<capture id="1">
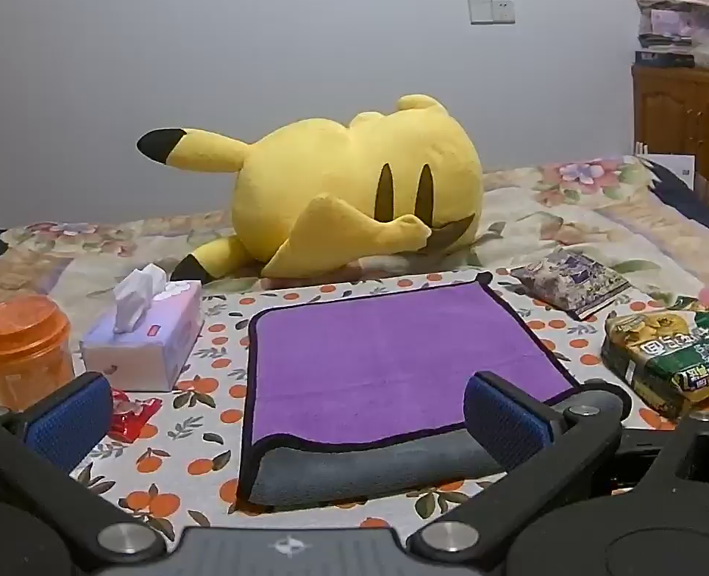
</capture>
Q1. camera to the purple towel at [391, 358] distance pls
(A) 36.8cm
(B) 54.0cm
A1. B

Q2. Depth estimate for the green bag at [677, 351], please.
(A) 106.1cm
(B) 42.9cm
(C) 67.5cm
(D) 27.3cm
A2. B

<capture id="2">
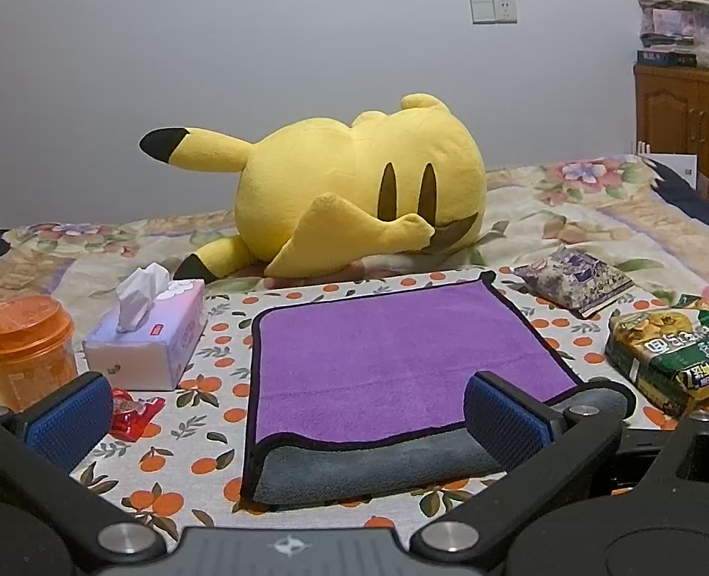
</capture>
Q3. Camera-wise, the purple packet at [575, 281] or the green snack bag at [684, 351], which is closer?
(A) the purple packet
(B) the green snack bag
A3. B

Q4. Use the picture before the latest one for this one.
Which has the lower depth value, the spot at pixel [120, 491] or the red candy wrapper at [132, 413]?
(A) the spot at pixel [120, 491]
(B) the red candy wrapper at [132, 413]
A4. A

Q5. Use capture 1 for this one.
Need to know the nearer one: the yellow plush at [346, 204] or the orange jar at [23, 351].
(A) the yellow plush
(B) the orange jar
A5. B

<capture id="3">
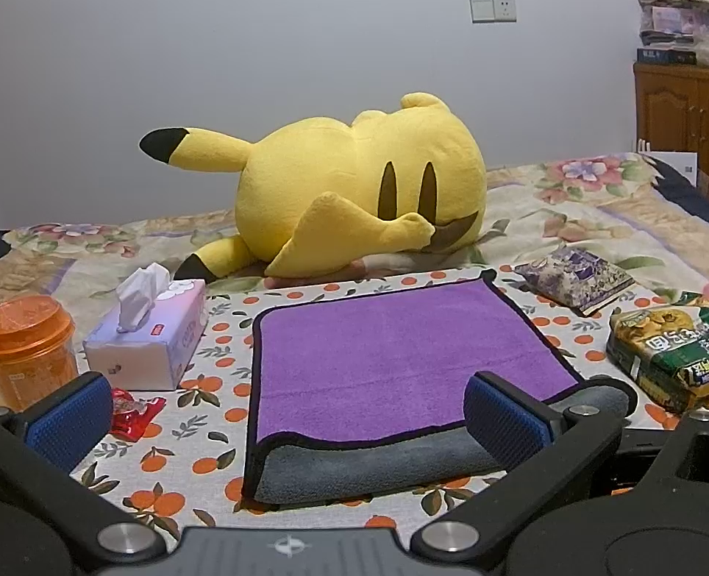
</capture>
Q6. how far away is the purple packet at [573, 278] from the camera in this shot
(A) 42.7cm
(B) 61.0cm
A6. B

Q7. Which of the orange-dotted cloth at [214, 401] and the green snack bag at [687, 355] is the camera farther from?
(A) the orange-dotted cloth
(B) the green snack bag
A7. A

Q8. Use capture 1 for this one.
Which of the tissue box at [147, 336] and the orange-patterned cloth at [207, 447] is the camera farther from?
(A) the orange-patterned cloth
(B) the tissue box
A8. B

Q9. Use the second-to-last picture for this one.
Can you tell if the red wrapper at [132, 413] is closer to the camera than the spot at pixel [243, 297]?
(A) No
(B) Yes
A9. B

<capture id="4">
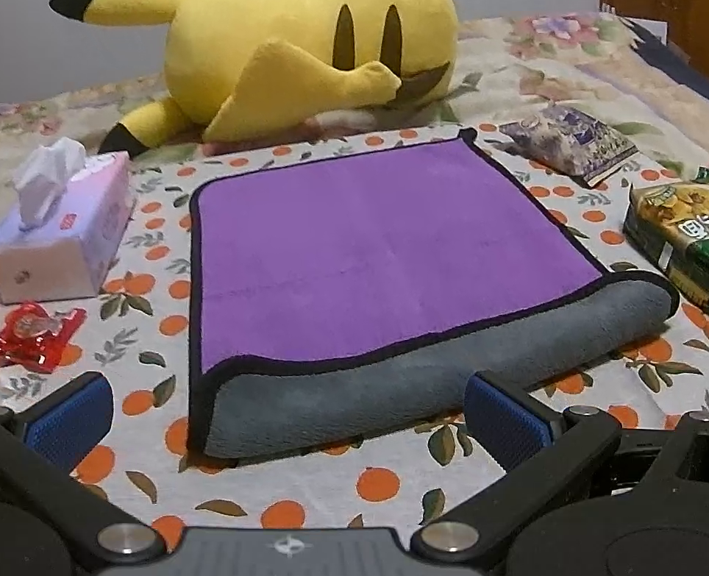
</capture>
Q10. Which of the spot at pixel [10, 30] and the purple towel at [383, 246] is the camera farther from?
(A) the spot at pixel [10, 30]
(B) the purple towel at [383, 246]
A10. A

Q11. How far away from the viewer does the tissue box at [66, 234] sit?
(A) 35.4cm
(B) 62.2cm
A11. A

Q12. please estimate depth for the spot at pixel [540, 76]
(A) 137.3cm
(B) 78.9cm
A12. B

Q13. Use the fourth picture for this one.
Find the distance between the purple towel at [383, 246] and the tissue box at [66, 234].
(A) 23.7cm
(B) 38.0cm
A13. A

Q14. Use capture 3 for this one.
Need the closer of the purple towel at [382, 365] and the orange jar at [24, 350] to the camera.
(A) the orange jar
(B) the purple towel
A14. A

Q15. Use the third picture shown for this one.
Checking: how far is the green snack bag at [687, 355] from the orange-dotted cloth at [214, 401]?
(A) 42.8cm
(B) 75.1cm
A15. A

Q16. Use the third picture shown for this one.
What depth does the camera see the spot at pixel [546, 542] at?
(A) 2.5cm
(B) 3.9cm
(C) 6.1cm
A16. C

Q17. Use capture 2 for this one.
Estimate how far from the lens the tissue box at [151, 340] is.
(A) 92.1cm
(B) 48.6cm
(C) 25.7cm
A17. B

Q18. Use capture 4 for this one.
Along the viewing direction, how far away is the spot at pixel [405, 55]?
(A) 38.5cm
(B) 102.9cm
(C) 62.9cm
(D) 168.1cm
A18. C

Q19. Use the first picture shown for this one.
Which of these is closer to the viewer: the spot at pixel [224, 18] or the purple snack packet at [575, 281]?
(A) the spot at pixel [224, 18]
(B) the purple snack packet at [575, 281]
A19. B

